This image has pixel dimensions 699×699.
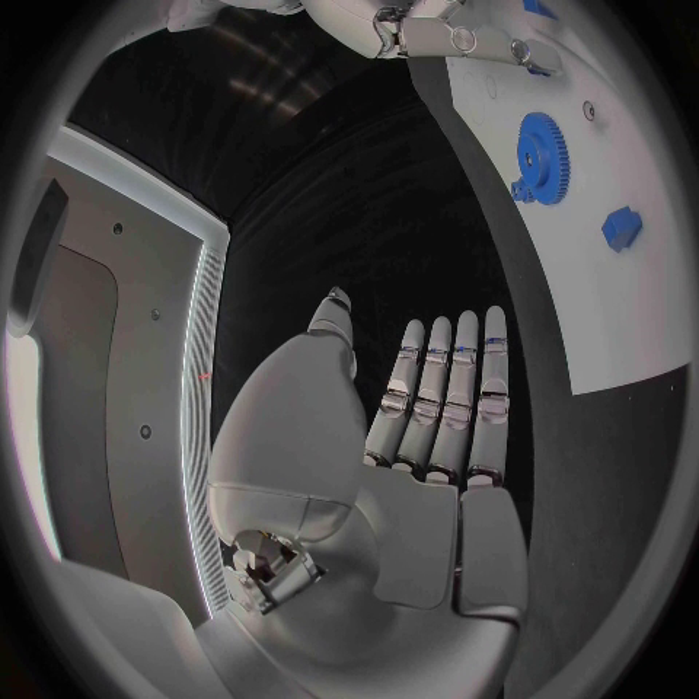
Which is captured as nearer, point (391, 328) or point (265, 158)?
point (391, 328)

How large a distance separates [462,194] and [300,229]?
0.740 meters

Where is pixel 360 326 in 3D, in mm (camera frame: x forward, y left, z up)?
(660, -26, 61)

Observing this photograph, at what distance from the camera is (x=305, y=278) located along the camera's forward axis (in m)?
0.825

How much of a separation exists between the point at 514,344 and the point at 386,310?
0.394 meters

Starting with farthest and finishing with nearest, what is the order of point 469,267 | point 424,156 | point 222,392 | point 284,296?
point 222,392
point 284,296
point 424,156
point 469,267

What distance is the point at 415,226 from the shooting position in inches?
24.18

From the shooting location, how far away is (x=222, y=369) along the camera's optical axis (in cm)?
108.4

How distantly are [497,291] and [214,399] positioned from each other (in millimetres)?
1511

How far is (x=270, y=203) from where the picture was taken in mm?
1130

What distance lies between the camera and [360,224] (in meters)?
0.728

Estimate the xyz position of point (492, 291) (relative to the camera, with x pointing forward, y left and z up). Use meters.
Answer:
(0.469, -0.401, 0.132)

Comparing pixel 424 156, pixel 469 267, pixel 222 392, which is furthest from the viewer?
pixel 222 392

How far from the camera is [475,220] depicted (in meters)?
0.514

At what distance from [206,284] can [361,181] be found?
3.948 feet

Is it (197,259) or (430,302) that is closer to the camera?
(430,302)

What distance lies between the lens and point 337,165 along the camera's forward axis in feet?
2.874

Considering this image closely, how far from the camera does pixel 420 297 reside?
1.886 ft

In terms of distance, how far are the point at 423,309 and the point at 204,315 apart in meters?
1.388

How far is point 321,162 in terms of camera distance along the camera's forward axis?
950mm

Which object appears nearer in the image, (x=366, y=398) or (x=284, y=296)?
(x=366, y=398)

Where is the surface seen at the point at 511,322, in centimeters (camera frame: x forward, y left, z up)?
(43.3, -43.7, 5.9)

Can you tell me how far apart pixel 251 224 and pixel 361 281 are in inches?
42.00
